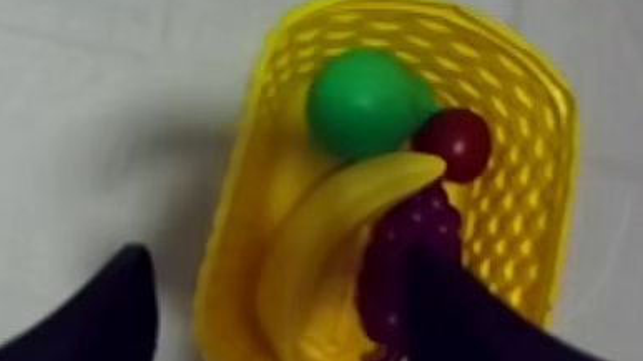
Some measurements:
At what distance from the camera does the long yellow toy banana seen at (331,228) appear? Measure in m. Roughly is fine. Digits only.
0.34
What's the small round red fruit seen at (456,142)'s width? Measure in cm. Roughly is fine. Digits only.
4
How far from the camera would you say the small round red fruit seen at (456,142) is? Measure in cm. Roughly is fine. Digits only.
37
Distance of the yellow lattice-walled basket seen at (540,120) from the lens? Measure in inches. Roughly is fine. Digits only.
14
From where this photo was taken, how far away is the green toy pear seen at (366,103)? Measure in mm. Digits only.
348
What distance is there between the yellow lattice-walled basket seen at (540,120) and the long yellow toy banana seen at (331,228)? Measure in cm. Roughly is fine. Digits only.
13
